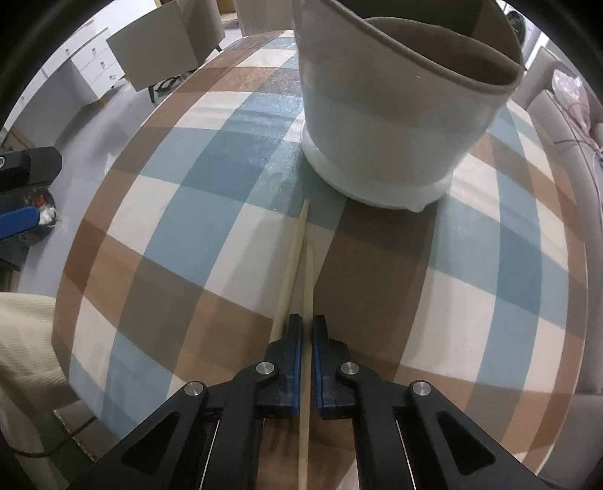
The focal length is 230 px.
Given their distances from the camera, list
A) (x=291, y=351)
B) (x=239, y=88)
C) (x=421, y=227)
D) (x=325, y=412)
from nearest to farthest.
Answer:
(x=325, y=412) → (x=291, y=351) → (x=421, y=227) → (x=239, y=88)

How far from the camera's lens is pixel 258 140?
6.25 inches

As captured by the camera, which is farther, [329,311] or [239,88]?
[239,88]

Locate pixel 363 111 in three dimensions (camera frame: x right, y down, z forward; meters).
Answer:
(0.023, -0.062, 0.079)

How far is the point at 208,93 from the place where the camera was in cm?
18.6

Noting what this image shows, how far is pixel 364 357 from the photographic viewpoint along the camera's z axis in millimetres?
116

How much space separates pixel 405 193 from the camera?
0.123 meters

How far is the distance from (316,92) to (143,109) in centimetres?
120.8

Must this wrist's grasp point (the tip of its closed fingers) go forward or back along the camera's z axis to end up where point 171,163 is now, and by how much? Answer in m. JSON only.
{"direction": "forward", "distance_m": 0.029}

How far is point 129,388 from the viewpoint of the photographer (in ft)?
0.363

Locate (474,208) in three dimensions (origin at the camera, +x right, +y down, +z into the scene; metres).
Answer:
(0.125, -0.040, 0.139)

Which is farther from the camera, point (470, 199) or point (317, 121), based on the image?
point (470, 199)

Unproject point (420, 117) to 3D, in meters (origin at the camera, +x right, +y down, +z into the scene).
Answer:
(0.043, -0.056, 0.069)

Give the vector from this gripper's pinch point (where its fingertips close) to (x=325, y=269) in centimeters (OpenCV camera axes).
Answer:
(0.9, -3.2, 0.0)

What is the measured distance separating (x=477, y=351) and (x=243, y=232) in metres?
0.169

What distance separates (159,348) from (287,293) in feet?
0.302

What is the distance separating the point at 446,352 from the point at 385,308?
0.050 metres

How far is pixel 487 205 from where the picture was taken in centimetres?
13.9

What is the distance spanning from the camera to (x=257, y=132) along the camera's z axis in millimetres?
162

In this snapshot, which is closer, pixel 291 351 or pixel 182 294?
pixel 291 351

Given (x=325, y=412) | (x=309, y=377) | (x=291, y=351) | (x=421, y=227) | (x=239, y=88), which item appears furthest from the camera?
(x=239, y=88)

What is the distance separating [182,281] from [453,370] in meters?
0.178

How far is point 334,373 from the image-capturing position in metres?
0.079

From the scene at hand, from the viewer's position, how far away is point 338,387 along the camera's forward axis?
72 millimetres

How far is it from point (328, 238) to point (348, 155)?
49 mm

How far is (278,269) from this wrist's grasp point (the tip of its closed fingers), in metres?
0.037

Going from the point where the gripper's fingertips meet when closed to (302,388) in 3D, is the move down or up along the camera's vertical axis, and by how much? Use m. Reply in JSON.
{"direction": "down", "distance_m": 0.031}
